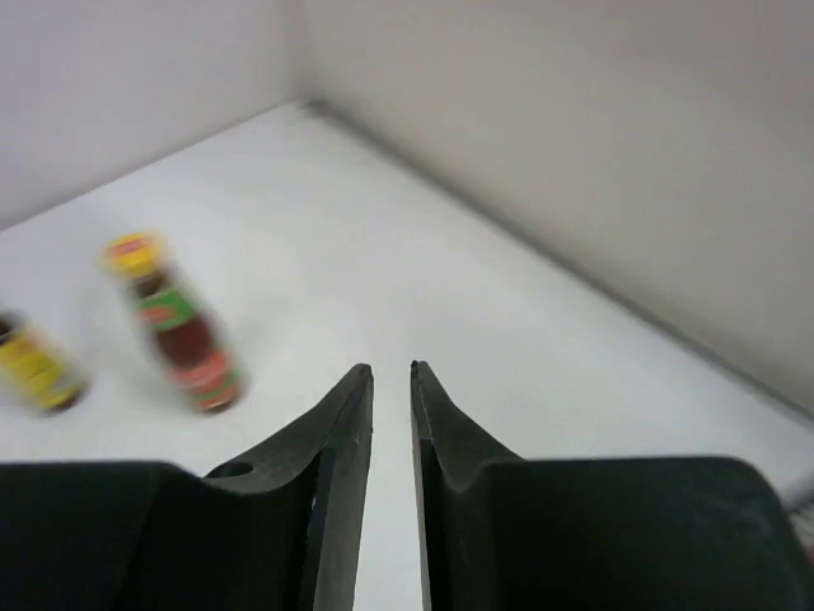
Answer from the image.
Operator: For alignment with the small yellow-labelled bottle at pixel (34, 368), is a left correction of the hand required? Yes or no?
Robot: Yes
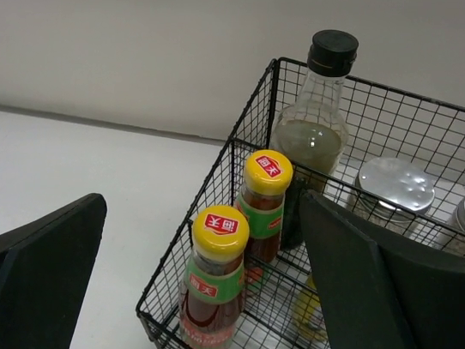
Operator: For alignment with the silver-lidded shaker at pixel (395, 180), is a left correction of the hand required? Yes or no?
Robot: No
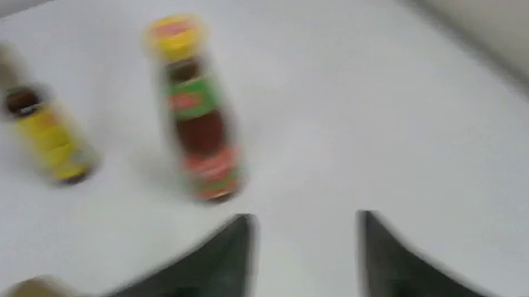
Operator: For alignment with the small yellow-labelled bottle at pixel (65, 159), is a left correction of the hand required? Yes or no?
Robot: Yes
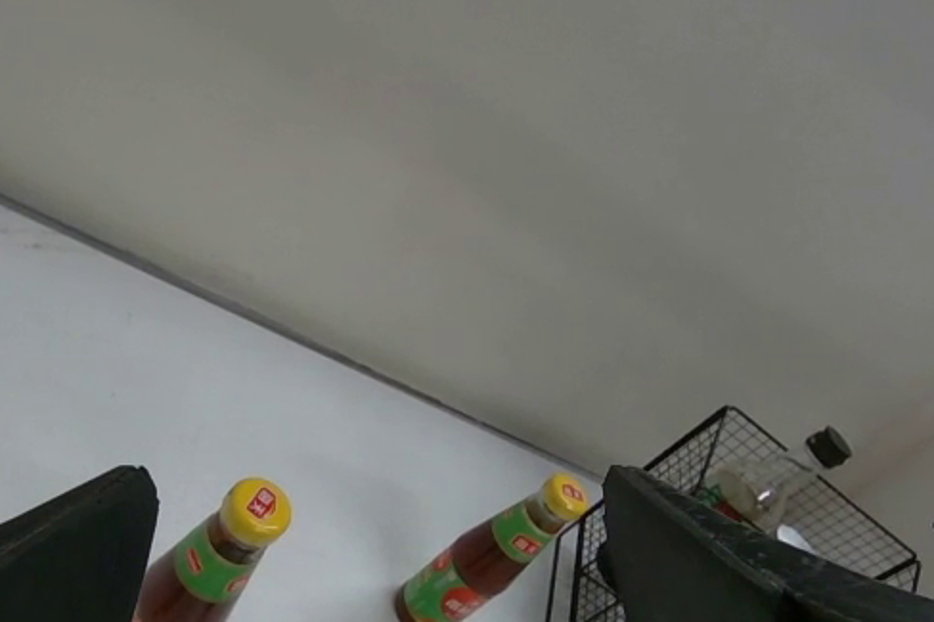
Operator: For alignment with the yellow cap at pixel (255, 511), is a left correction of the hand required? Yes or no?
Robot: Yes
